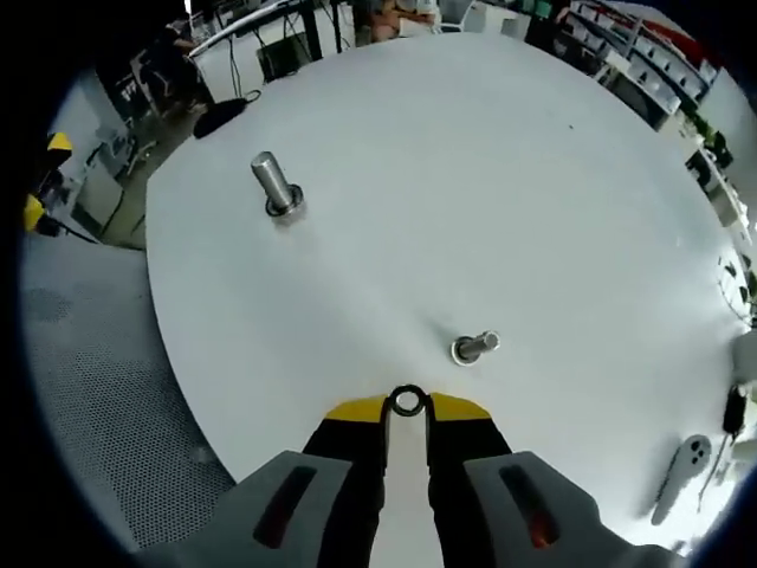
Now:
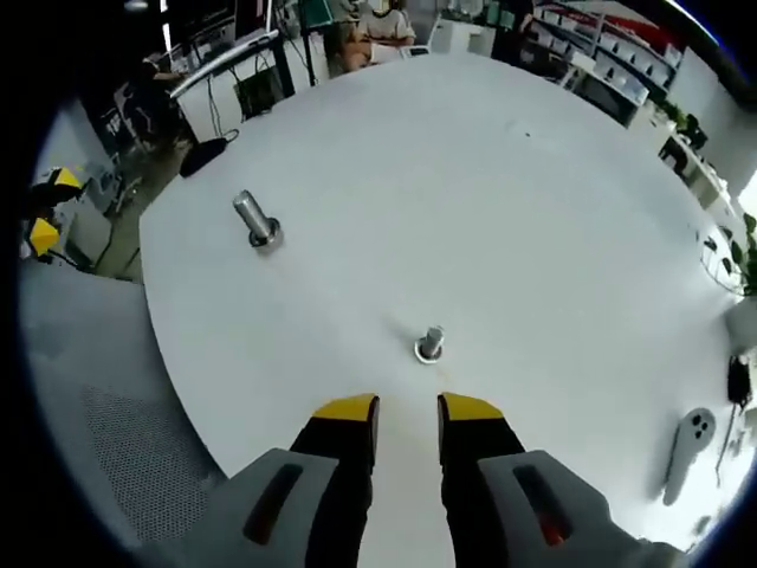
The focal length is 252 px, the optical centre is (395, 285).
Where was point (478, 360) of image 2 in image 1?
[514, 365]
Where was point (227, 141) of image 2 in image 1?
[248, 101]
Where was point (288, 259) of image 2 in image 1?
[309, 233]
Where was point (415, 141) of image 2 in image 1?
[456, 117]
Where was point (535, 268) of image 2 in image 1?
[576, 271]
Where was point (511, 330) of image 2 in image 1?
[549, 336]
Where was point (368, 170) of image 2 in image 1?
[405, 142]
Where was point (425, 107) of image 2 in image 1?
[465, 84]
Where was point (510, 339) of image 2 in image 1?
[547, 345]
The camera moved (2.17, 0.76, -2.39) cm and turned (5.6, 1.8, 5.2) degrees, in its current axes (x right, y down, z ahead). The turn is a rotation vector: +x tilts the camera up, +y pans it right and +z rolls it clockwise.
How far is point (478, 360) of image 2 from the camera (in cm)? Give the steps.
In image 1: (514, 365)
Lens distortion: too large to triangulate
Estimated depth ≈ 17.9 cm
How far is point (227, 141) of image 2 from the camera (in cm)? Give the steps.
In image 1: (248, 101)
Lens distortion: too large to triangulate
Estimated depth ≈ 33.9 cm
